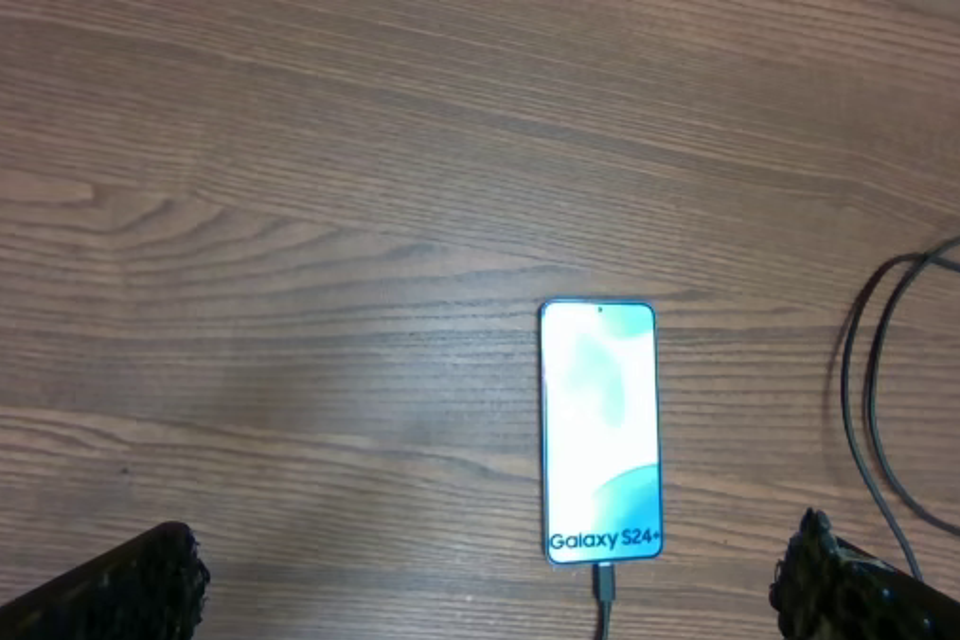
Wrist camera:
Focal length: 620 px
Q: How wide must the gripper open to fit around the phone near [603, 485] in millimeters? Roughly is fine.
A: Around 72 mm across.
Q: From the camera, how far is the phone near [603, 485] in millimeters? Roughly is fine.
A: The depth is 371 mm.
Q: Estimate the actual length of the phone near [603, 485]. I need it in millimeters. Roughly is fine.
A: My estimate is 156 mm.
